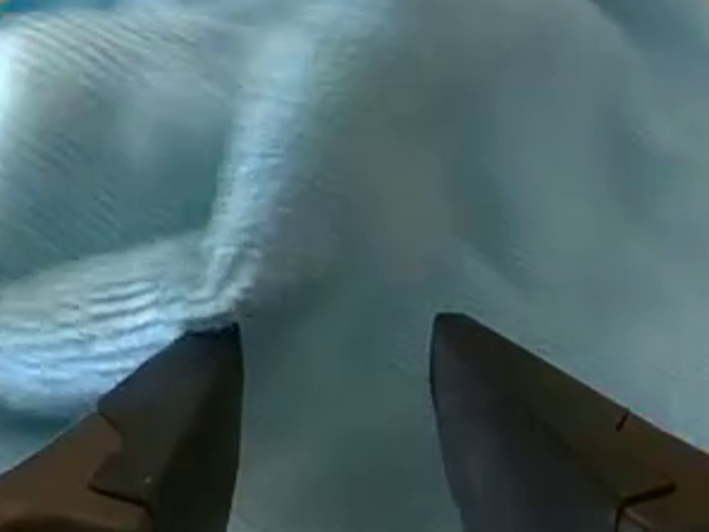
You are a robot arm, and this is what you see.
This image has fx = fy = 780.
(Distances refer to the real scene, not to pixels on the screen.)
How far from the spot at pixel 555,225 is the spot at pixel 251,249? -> 67 mm.
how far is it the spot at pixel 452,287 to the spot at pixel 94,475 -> 78 mm.
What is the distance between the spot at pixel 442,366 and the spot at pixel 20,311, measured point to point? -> 60 mm.
